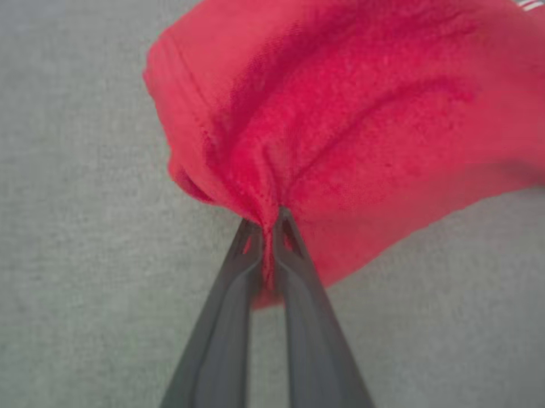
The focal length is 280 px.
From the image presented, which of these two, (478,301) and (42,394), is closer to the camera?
(42,394)

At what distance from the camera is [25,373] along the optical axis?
0.409 feet

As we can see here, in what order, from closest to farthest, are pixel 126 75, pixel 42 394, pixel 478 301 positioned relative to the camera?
pixel 42 394 < pixel 478 301 < pixel 126 75

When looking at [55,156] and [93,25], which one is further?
[93,25]

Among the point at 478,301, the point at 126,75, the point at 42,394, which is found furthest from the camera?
the point at 126,75

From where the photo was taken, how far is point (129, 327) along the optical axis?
0.436 feet

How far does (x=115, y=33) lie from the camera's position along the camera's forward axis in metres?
0.183

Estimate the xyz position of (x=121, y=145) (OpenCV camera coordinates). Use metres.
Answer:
(-0.084, -0.033, 0.155)

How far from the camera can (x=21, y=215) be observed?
0.143 metres

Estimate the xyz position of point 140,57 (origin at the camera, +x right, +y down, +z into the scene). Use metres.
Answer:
(-0.085, -0.095, 0.176)

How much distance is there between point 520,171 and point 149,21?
0.853ft

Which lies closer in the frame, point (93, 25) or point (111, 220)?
point (111, 220)

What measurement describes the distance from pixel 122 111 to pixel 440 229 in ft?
0.643

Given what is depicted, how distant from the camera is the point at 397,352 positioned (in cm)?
13.9

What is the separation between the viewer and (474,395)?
0.135 m

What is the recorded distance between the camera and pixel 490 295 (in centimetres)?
14.7

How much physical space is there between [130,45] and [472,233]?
243 mm

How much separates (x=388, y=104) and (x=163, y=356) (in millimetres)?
160

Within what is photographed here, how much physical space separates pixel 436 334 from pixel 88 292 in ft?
0.579

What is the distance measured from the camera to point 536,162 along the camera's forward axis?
153 mm

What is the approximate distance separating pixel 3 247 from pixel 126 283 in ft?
0.218

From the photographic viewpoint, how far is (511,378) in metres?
0.138

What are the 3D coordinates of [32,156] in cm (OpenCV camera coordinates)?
(-13.4, -2.6, 15.2)
